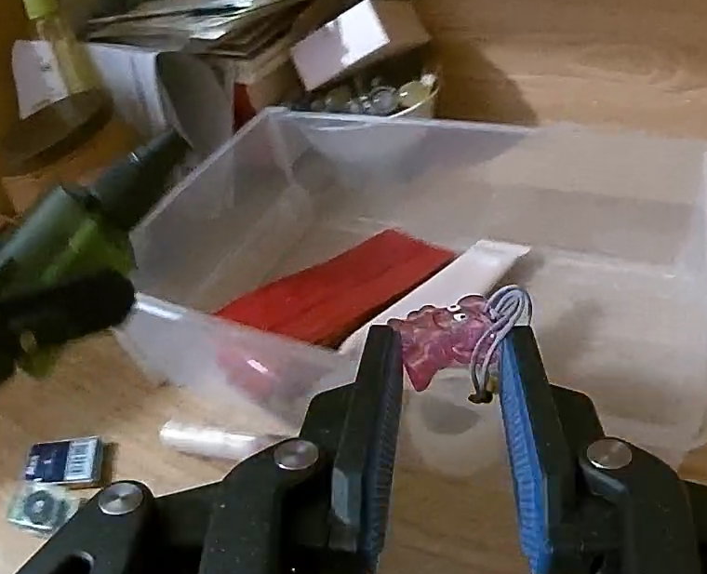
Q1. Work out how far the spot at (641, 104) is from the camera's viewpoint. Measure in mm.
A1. 346mm

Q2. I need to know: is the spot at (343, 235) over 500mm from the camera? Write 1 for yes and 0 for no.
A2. 0

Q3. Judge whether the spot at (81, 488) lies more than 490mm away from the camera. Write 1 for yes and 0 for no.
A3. 0

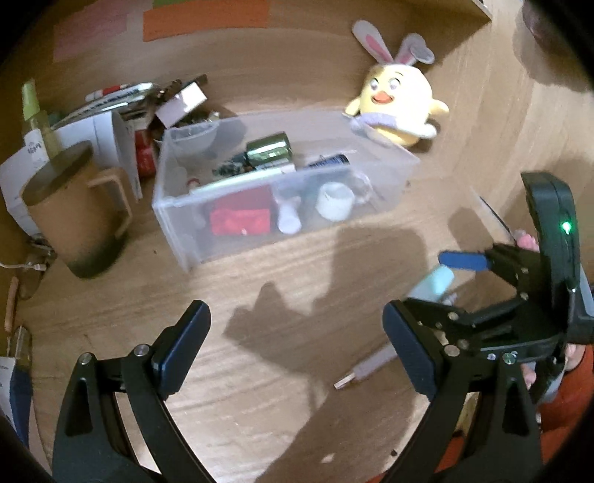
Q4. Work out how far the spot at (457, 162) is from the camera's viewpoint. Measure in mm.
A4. 357mm

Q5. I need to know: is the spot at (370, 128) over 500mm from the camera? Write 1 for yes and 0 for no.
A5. 0

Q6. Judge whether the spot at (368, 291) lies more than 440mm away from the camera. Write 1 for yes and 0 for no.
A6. 0

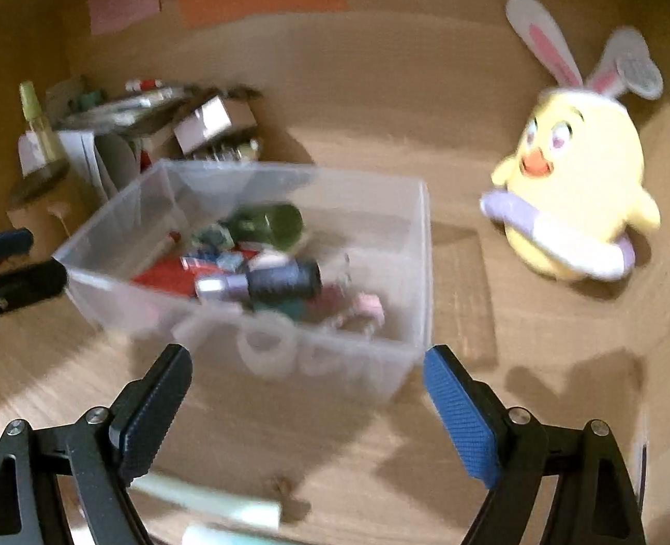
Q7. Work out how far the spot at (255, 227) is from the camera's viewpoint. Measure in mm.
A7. 253mm

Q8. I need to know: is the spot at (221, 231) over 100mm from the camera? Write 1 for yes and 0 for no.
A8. 1

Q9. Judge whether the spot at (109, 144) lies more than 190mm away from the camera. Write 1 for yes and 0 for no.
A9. 1

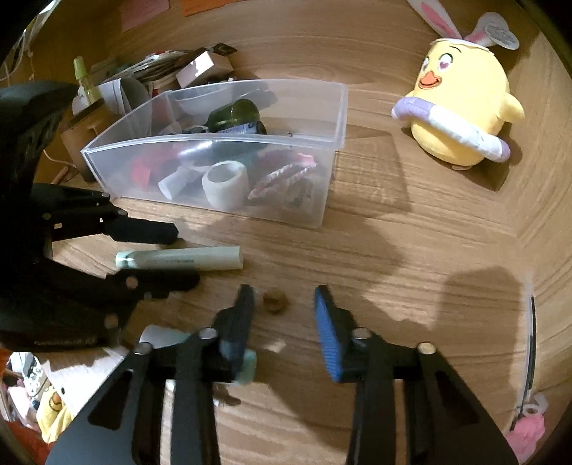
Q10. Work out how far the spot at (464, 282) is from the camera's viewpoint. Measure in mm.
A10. 125mm

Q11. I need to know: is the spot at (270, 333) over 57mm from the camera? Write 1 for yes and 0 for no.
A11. 1

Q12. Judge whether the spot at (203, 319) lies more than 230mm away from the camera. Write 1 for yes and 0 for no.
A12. 0

